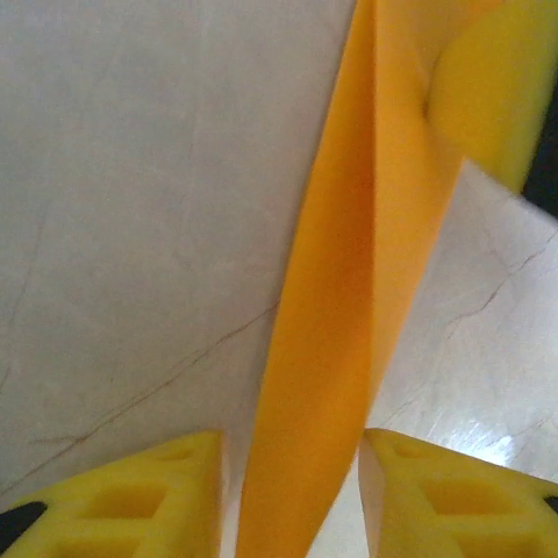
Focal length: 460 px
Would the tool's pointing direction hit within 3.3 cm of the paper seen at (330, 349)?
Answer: yes
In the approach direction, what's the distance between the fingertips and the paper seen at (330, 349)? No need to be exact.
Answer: 2 cm
